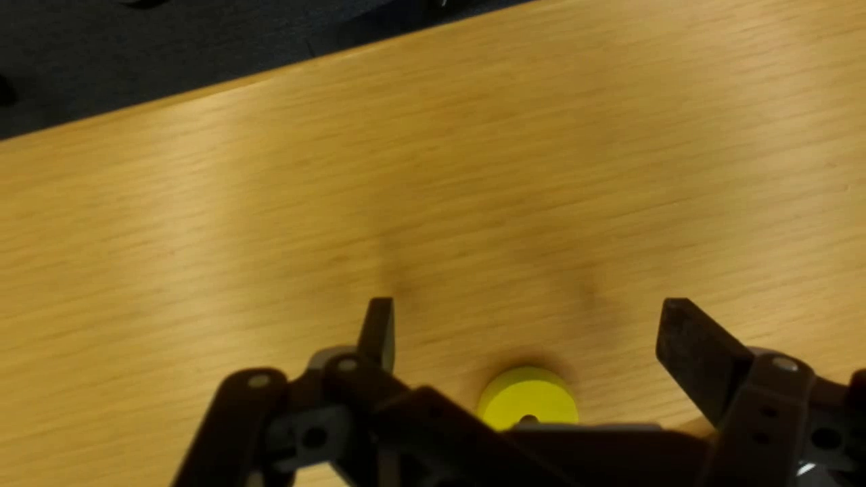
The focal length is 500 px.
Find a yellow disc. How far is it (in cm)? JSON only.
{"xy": [528, 396], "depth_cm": 17.6}
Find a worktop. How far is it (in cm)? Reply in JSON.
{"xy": [474, 170], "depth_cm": 16.5}
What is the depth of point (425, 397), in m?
0.10
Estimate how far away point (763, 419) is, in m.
0.09
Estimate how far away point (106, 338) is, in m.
0.17
